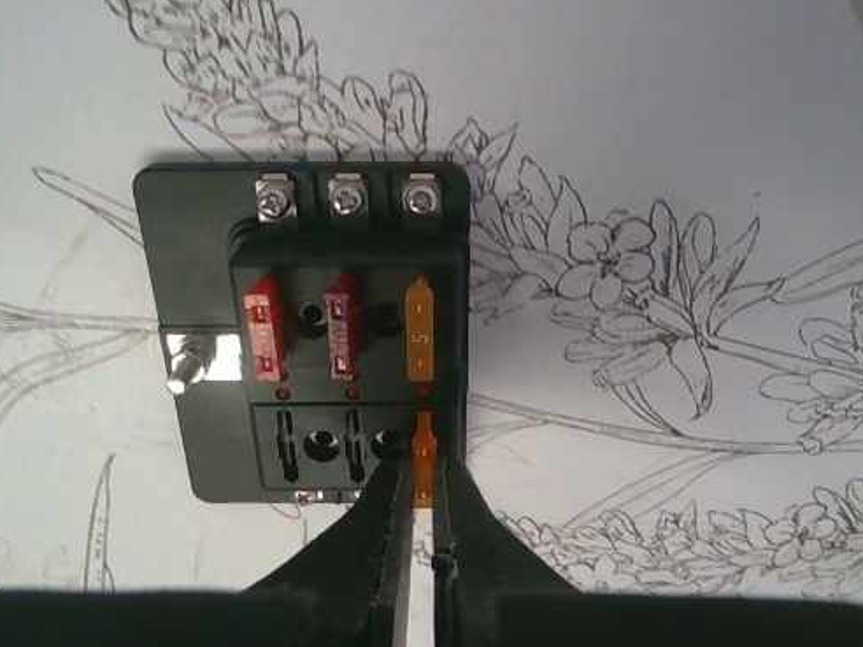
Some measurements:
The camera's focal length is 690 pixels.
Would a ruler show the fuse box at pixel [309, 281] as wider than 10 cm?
no

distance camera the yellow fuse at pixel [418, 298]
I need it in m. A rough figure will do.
The camera is 0.13 m from the yellow fuse at pixel [418, 298].

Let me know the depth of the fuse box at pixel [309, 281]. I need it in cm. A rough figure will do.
Roughly 14 cm.

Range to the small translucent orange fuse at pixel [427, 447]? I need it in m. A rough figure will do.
I'd estimate 0.15 m.

